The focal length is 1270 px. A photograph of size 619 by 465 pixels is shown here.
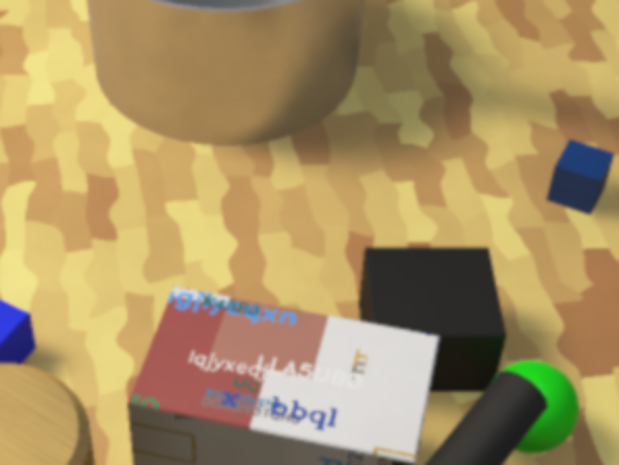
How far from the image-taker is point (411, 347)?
0.540 metres

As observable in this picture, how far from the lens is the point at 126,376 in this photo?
2.026 ft

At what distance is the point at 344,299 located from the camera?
66.1cm

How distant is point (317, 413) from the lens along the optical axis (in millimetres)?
512

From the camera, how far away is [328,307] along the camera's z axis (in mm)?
657

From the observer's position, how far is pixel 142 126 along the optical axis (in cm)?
75.3

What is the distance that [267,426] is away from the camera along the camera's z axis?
506 millimetres

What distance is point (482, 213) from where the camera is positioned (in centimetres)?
71.3
